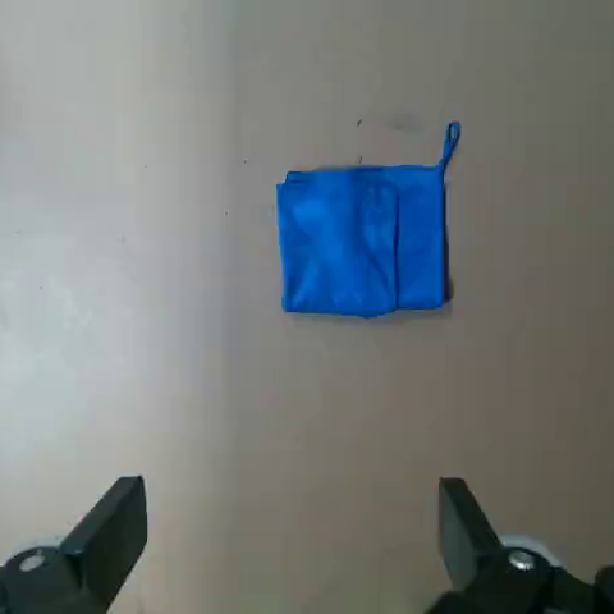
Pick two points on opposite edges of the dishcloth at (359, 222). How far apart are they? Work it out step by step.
Physical span ~ 17.0 cm
Endpoints: (278, 227), (444, 218)
Span in the image = sqrt((444 - 278)**2 + (227 - 218)**2) = 166 px
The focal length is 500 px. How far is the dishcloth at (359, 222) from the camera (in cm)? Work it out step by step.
Depth = focal length * physical span / span in the image = 500 * 17.0 / 166 = 51.2 cm
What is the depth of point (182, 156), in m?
0.508
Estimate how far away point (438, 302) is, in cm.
51.5
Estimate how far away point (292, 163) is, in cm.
50.4
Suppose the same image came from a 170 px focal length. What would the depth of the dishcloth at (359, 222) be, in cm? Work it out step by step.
Depth = focal length * physical span / span in the image = 170 * 17.0 / 166 = 17.4 cm
